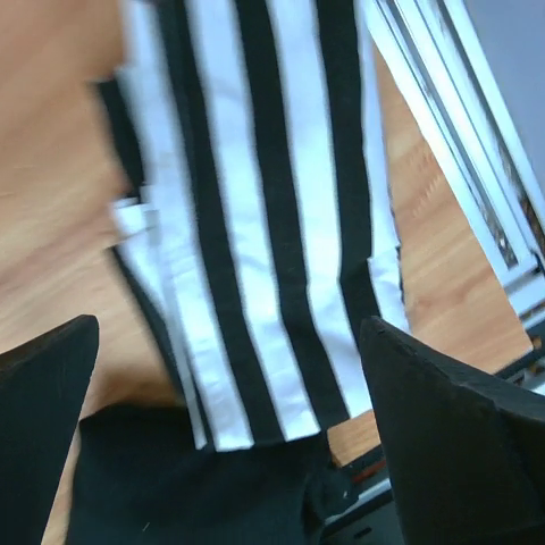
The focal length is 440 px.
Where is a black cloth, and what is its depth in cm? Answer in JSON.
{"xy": [148, 488], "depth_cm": 25.3}
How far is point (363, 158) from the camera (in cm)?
23.4
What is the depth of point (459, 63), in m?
0.262
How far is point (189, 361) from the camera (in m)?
0.258
